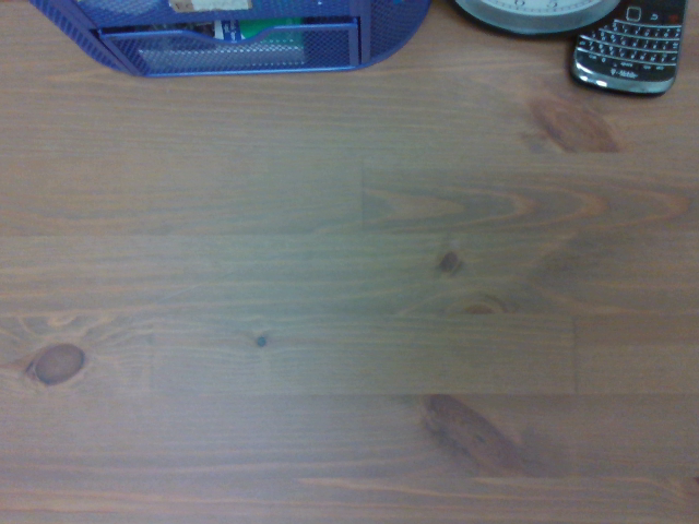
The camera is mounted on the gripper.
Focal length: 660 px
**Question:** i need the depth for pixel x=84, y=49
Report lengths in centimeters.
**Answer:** 40.4 cm

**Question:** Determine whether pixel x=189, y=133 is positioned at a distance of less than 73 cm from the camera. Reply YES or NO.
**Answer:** YES

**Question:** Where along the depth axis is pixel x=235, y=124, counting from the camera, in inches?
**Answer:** 16.9 in

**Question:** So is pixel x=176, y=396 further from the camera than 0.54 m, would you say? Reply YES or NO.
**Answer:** NO

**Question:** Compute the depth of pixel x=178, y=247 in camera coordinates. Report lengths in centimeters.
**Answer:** 42.1 cm

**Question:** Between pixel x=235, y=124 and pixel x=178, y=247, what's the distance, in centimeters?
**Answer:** 8.7 cm

